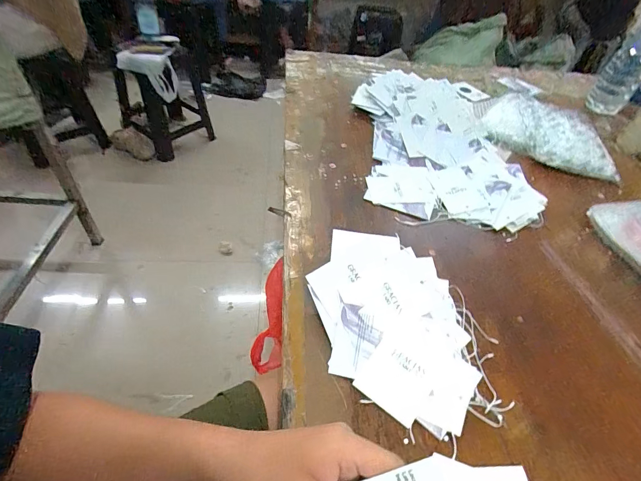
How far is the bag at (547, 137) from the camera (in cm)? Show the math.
Edge pixels: (474, 110), (611, 156)
Real span ≈ 28.3 cm
Apparent span = √((611 - 474)² + (156 - 110)²) = 145 px
Focal length ≈ 350 px
Distance = focal length · real span / apparent span = 350 · 28.3 / 145 = 68.3 cm
